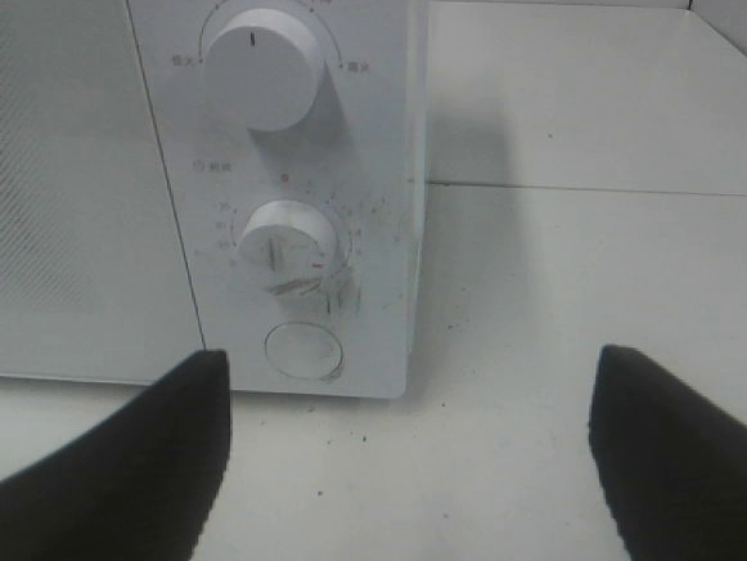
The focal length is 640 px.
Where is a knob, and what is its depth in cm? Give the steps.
Position in the image: (264, 64)
Opposite edges: (215, 35), (313, 101)
Size in pixels = √((313 − 215)² + (101 − 35)²) = 118 px
Actual size ≈ 3.6 cm
Distance = focal length × actual size / size in pixels = 640 × 3.6 / 118 = 19.5 cm
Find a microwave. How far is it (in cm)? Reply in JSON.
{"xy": [212, 104], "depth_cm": 23.1}
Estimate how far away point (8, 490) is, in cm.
7.3
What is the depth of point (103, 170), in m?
0.251
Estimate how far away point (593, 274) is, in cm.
42.8
